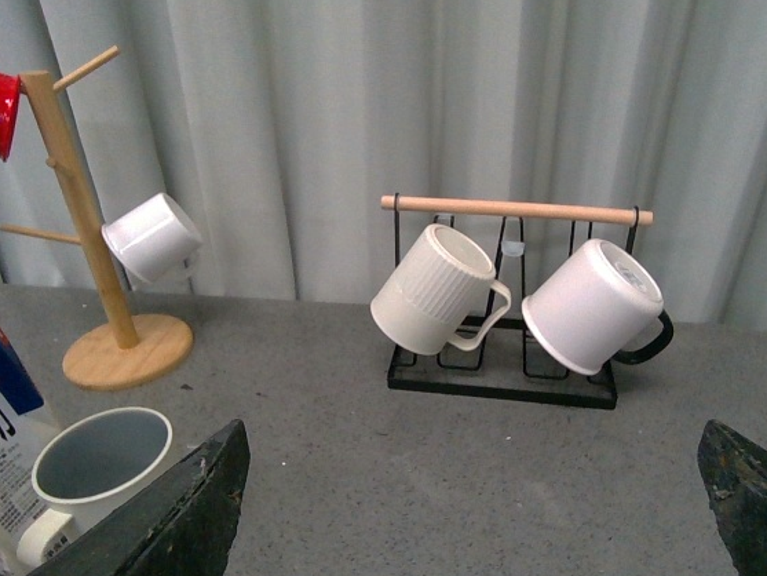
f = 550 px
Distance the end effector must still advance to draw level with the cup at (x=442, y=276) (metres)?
Something like 0.342m.

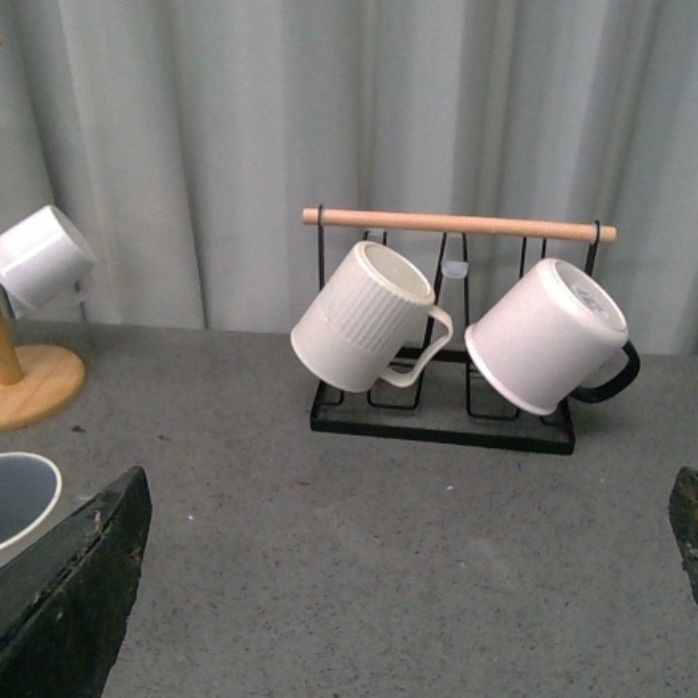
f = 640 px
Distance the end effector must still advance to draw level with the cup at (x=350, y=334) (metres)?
Something like 0.342m.

